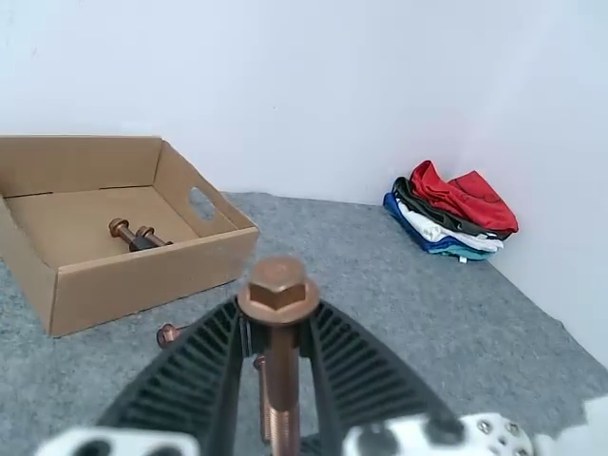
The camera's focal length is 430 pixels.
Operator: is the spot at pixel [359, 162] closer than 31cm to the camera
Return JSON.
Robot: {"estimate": false}
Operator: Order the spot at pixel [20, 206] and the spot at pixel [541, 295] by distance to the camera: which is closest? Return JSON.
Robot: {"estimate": "spot at pixel [20, 206]"}
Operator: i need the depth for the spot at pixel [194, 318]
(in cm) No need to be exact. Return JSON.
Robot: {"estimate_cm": 39}
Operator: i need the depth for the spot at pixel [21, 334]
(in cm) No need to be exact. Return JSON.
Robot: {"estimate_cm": 31}
